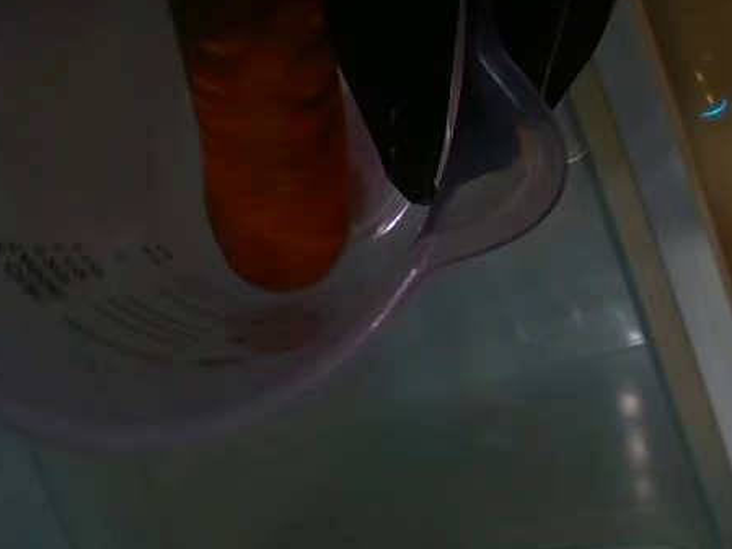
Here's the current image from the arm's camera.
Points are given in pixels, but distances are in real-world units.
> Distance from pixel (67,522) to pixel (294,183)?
11.4 inches or so.
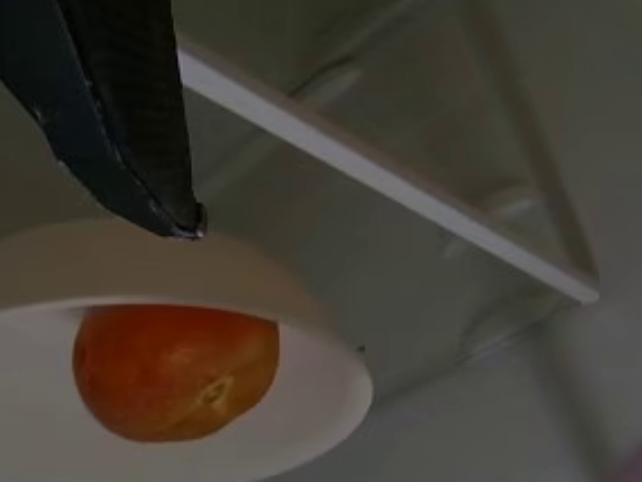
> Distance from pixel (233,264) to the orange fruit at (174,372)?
1.5 inches or so.
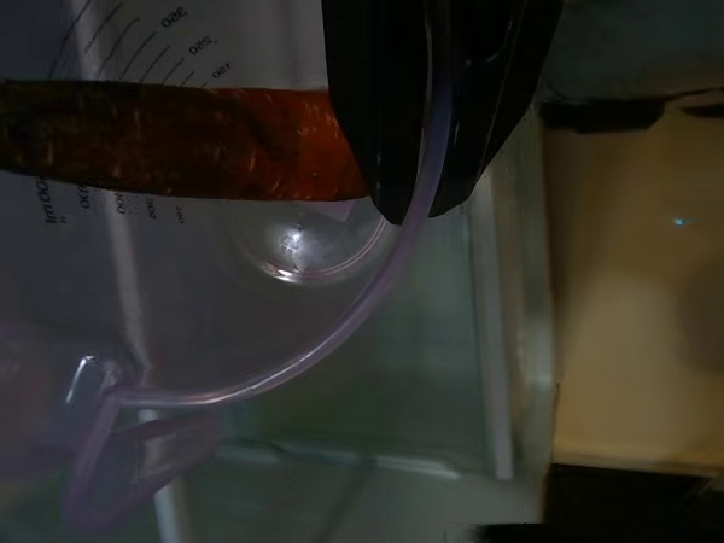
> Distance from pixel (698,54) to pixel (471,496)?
12.6 inches or so.
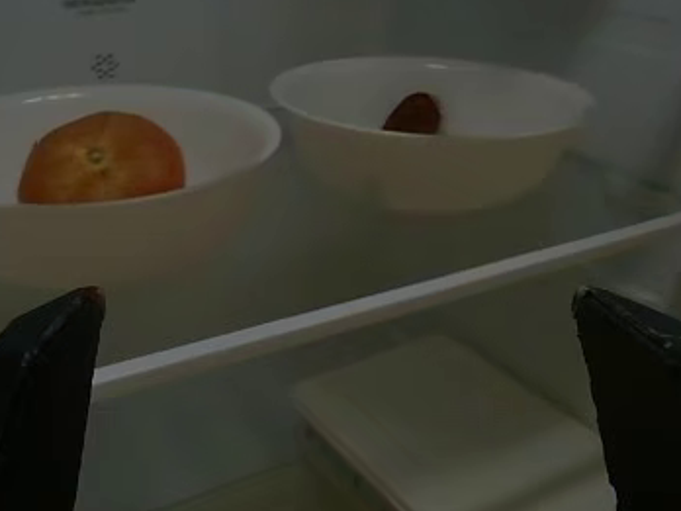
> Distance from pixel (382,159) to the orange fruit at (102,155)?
4.8 inches or so.
